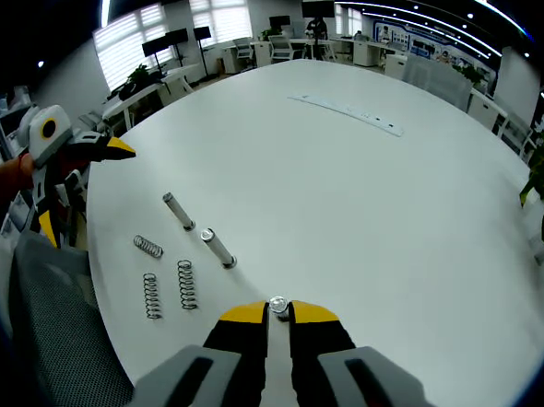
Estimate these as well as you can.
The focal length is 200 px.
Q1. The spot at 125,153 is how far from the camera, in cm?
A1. 20.1 cm

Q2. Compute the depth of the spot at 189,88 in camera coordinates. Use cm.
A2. 178.6 cm

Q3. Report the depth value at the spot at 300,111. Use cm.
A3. 40.3 cm

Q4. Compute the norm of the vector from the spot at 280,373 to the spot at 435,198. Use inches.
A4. 11.7 in

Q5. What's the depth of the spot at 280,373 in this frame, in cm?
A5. 12.1 cm

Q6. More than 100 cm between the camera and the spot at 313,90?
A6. no

